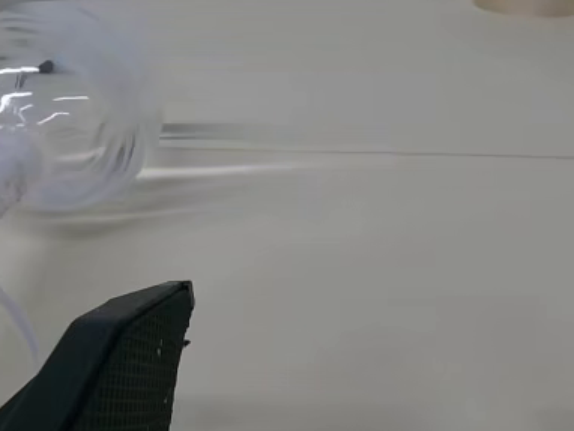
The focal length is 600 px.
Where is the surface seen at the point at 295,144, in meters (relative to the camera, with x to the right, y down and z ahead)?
(0.004, -0.034, 0.288)

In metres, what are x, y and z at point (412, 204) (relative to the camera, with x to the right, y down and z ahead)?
(0.052, -0.004, 0.241)

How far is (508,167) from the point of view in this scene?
0.876 feet

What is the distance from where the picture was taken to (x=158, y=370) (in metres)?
0.085

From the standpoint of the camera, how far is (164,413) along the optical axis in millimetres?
86

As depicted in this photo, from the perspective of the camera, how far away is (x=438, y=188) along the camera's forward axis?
252 millimetres

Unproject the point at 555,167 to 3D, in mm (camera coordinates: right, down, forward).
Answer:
(124, -22, 266)

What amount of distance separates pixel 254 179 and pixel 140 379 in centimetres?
18.4

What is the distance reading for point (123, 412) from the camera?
7.2 cm

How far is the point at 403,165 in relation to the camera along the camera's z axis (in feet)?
0.886

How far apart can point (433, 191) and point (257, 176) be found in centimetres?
7.6

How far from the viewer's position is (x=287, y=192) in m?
0.249

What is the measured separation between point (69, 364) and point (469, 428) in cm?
10.4

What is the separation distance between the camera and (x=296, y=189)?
25.1 cm

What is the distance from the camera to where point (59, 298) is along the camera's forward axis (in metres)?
0.191
